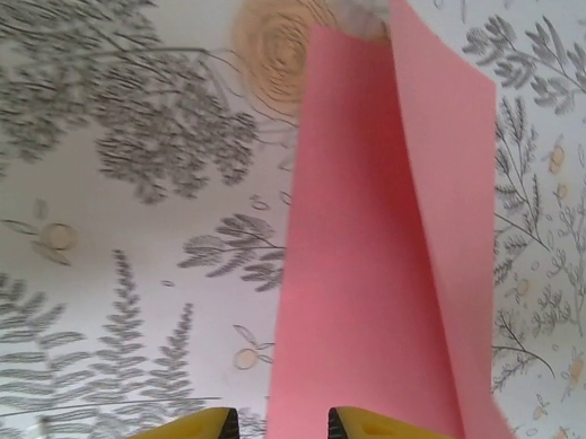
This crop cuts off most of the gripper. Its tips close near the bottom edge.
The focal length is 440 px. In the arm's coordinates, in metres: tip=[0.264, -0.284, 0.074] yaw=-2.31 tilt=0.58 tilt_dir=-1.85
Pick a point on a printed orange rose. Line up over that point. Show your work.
Printed orange rose: pixel (273, 26)
Spot straight below the gripper: (189, 338)
Offset right in the picture ~ 0.032 m
Offset up in the picture ~ 0.098 m
Picture right, in the arm's axes = (cos(yaw), sin(yaw)) = (cos(-2.31), sin(-2.31)) = (-0.674, -0.739)
Picture up, in the arm's axes = (-sin(yaw), cos(yaw)) = (0.739, -0.674)
Move = offset right * picture right + offset up * picture up = 0.032 * (-0.674, -0.739) + 0.098 * (0.739, -0.674) = (0.051, -0.090) m
Target = tip + move = (0.264, -0.284) + (0.051, -0.090) = (0.315, -0.374) m
Distance to move = sqrt(0.051**2 + (-0.090)**2) = 0.103 m
Lined up already (within 0.02 m)? 0.103 >= 0.02, so no
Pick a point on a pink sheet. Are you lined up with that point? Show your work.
Pink sheet: pixel (388, 343)
Spot straight below the gripper: (189, 338)
Offset right in the picture ~ 0.088 m
Offset up in the picture ~ -0.020 m
Picture right, in the arm's axes = (cos(yaw), sin(yaw)) = (cos(-2.31), sin(-2.31)) = (-0.674, -0.739)
Picture up, in the arm's axes = (-sin(yaw), cos(yaw)) = (0.739, -0.674)
Move = offset right * picture right + offset up * picture up = 0.088 * (-0.674, -0.739) + (-0.020) * (0.739, -0.674) = (-0.074, -0.052) m
Target = tip + move = (0.264, -0.284) + (-0.074, -0.052) = (0.190, -0.336) m
Distance to move = sqrt((-0.074)**2 + (-0.052)**2) = 0.090 m
Lined up (within 0.02 m)? 0.090 >= 0.02, so no
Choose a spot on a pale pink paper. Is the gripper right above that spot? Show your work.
Pale pink paper: pixel (360, 340)
Spot straight below the gripper: (189, 338)
Offset right in the picture ~ 0.072 m
Offset up in the picture ~ -0.015 m
Picture right, in the arm's axes = (cos(yaw), sin(yaw)) = (cos(-2.31), sin(-2.31)) = (-0.674, -0.739)
Picture up, in the arm's axes = (-sin(yaw), cos(yaw)) = (0.739, -0.674)
Move = offset right * picture right + offset up * picture up = 0.072 * (-0.674, -0.739) + (-0.015) * (0.739, -0.674) = (-0.060, -0.043) m
Target = tip + move = (0.264, -0.284) + (-0.060, -0.043) = (0.204, -0.327) m
Distance to move = sqrt((-0.060)**2 + (-0.043)**2) = 0.074 m
Lined up (within 0.02 m)? 0.074 >= 0.02, so no
